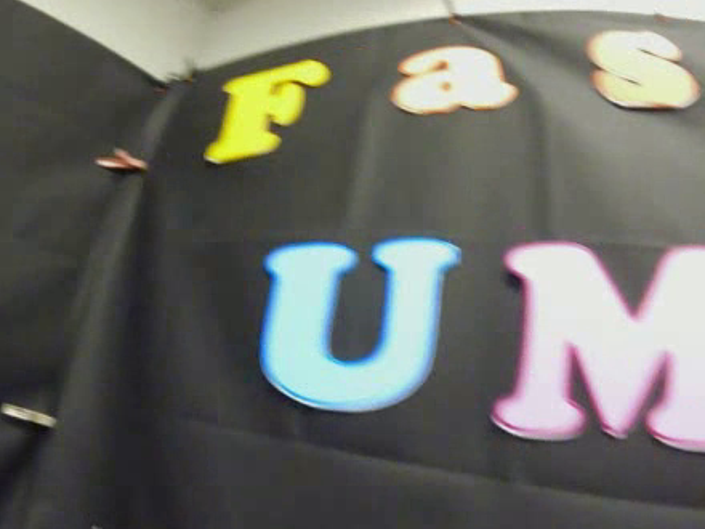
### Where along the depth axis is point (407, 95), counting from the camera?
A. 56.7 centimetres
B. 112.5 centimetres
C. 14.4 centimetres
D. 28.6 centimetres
B

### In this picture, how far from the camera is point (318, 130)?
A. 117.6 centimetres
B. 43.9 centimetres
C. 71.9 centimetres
A

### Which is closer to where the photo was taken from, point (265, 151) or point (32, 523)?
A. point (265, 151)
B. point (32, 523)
B

